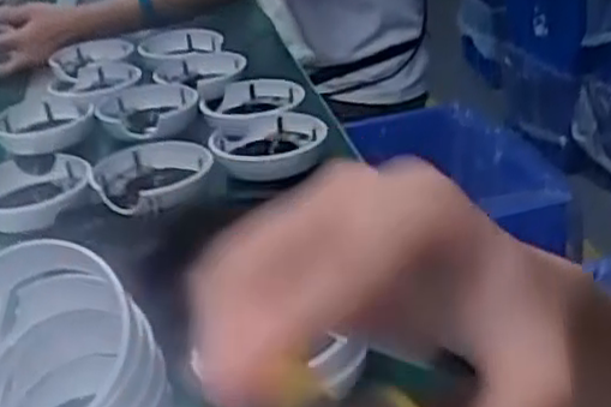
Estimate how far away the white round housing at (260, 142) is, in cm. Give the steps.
Edges: (215, 159), (328, 130)
Actual size ≈ 12.3 cm
Apparent size = sqrt((328 - 215)^2 + (159 - 130)^2) = 117 px
Focal length ≈ 810 px
Distance from the camera = focal length * actual size / apparent size = 810 * 12.3 / 117 = 85.2 cm
